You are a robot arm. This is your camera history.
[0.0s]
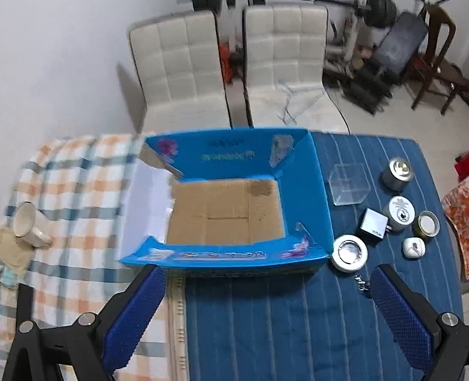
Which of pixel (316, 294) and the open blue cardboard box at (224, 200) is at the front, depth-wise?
pixel (316, 294)
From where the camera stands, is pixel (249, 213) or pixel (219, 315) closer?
pixel (219, 315)
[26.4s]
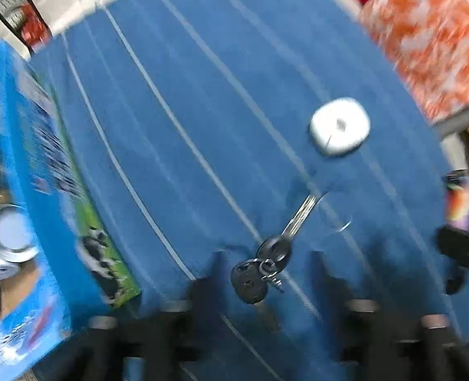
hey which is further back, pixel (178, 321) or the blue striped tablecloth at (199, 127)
the blue striped tablecloth at (199, 127)
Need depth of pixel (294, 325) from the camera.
7.8 inches
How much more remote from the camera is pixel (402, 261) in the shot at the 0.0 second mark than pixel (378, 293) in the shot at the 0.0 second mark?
12.6 inches
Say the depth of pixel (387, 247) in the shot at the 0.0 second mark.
17.1 inches
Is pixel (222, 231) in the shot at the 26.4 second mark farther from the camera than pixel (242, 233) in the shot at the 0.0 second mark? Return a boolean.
false
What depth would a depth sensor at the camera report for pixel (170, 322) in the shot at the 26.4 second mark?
2.9 inches
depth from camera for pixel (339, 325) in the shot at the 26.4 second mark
2.7 inches
